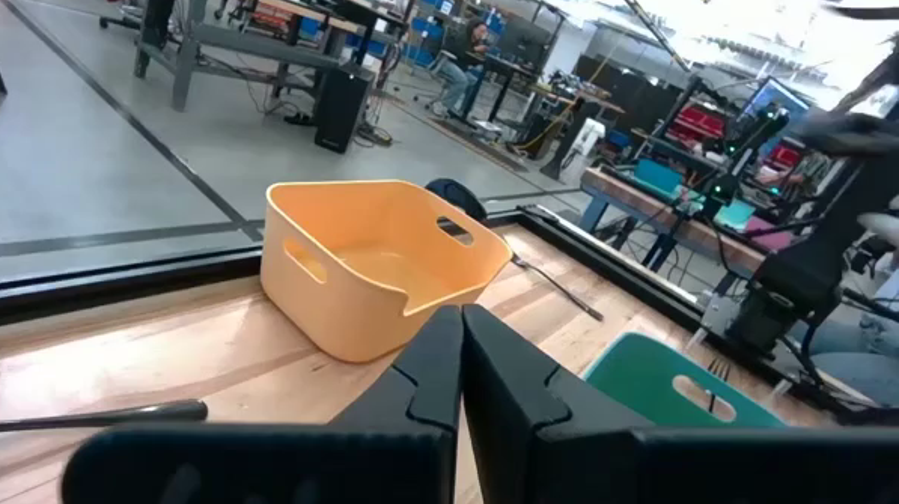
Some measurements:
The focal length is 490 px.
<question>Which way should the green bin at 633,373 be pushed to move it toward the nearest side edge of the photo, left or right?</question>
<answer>Right</answer>
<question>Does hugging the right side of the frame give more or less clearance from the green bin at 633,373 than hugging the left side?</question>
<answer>Less</answer>
